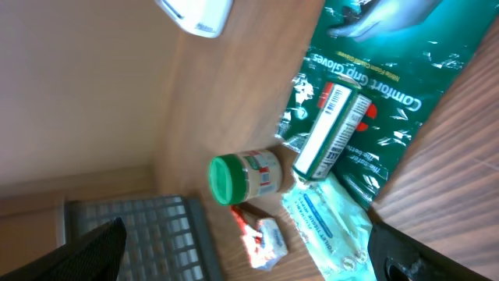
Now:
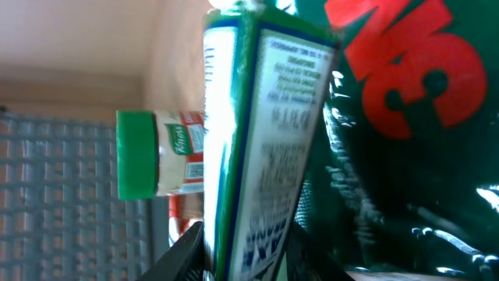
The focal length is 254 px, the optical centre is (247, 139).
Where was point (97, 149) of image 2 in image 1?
[154, 216]
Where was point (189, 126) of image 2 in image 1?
[254, 156]
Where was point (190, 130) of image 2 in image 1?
[256, 157]
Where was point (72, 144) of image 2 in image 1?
[135, 216]
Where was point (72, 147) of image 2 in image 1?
[135, 218]
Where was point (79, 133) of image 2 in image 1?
[138, 206]
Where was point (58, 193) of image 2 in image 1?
[134, 256]
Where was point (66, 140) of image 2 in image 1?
[130, 214]
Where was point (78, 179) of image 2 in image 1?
[145, 242]
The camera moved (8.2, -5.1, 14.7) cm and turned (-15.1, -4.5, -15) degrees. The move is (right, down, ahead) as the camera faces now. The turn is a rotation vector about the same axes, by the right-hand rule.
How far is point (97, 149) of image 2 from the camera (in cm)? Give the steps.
Match in image 1: (154, 216)
Lens distortion: small
Corrected for the turn = (154, 216) rotated by (15.1, 4.5, 15) degrees = (171, 124)
Parallax in x = 171 - 97 = 74 px
Pixels from centre = 171 - 247 = -76 px
Depth = (focal length * move right - pixels from centre * move ahead) / parallax = (254 * 8.2 - (-76) * 14.7) / 74 = (2082.8 - (-1117.2)) / 74 = 3200 / 74 = 43.2 cm
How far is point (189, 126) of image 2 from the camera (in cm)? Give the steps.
Match in image 1: (254, 156)
Lens distortion: small
Corrected for the turn = (254, 156) rotated by (15.1, 4.5, 15) degrees = (278, 93)
Parallax in x = 278 - 189 = 89 px
Pixels from centre = 278 - 247 = 31 px
Depth = (focal length * move right - pixels from centre * move ahead) / parallax = (254 * 8.2 - 31 * 14.7) / 89 = (2082.8 - 455.7) / 89 = 1627.1 / 89 = 18.3 cm
